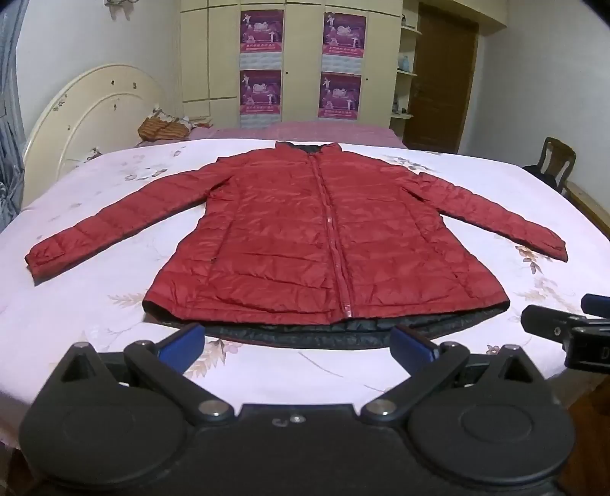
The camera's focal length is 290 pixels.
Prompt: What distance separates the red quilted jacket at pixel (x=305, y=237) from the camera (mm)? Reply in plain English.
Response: The camera sees the red quilted jacket at pixel (x=305, y=237) at a depth of 364 millimeters.

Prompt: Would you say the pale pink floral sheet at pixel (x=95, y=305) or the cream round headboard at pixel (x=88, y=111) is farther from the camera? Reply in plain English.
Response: In this photo, of the pale pink floral sheet at pixel (x=95, y=305) and the cream round headboard at pixel (x=88, y=111), the more distant one is the cream round headboard.

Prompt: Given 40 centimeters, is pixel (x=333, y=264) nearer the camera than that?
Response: Yes.

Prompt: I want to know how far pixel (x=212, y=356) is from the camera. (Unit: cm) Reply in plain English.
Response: In camera coordinates, pixel (x=212, y=356) has a depth of 23.7 centimeters.

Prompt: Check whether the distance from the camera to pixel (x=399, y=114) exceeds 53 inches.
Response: Yes.

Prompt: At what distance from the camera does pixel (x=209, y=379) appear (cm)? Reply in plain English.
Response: The estimated depth of pixel (x=209, y=379) from the camera is 21.8 centimeters.

